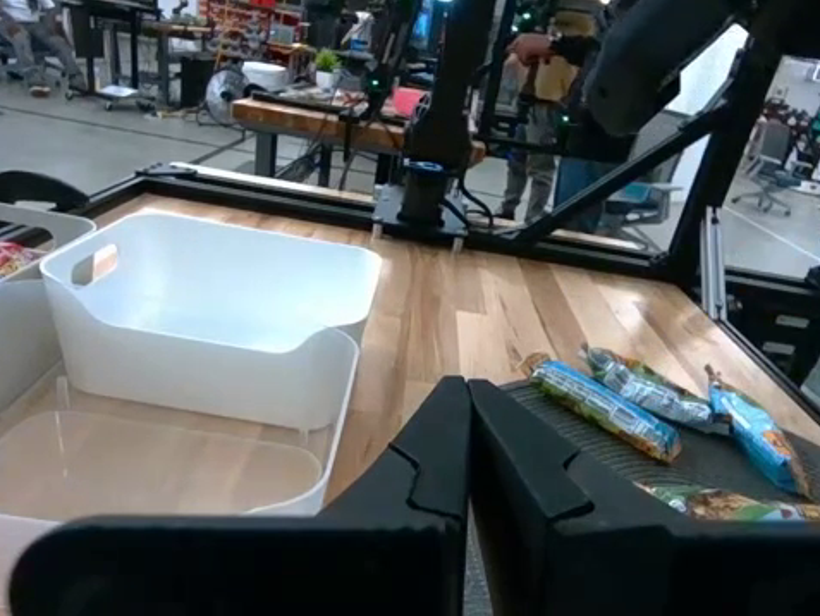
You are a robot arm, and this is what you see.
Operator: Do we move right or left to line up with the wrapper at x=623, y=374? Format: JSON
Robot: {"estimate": "right"}
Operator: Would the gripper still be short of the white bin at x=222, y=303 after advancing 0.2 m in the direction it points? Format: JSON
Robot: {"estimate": true}
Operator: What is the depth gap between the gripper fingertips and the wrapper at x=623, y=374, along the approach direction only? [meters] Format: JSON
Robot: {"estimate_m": 0.306}
